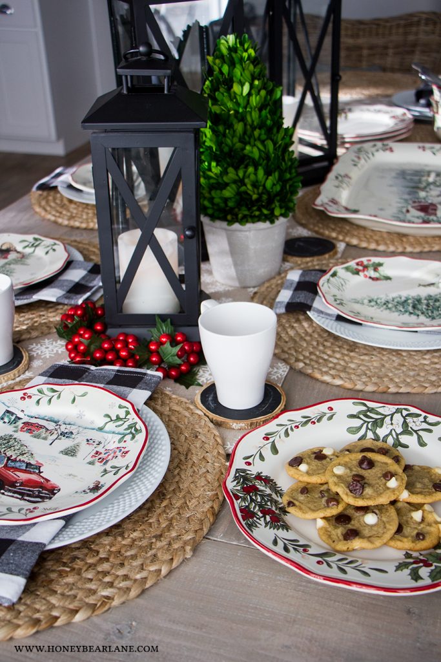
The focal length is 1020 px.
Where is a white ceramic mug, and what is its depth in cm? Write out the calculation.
Location: (237, 350)
Edges: (233, 302), (244, 408)
Apparent size = √((244 - 233)² + (408 - 302)²) = 107 px
Real size ≈ 11.8 cm
Depth = focal length × real size / apparent size = 1020 × 11.8 / 107 = 112.5 cm
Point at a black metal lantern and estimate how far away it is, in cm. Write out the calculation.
Location: (147, 194)
Edges: (143, 45), (152, 327)
Apparent size = √((152 - 143)² + (327 - 45)²) = 282 px
Real size ≈ 33.6 cm
Depth = focal length × real size / apparent size = 1020 × 33.6 / 282 = 121.5 cm
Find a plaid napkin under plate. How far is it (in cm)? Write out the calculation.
Location: (66, 285)
Edges: (15, 298), (101, 277)
Apparent size = √((101 - 15)² + (298 - 277)²) = 89 px
Real size ≈ 12.4 cm
Depth = focal length × real size / apparent size = 1020 × 12.4 / 89 = 142.1 cm
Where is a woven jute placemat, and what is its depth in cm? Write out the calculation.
Location: (48, 309)
Edges: (18, 341), (90, 242)
Apparent size = √((90 - 18)² + (341 - 242)²) = 122 px
Real size ≈ 16.7 cm
Depth = focal length × real size / apparent size = 1020 × 16.7 / 122 = 139.6 cm
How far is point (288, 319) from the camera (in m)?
1.355
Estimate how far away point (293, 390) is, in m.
1.215
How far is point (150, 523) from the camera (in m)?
1.018
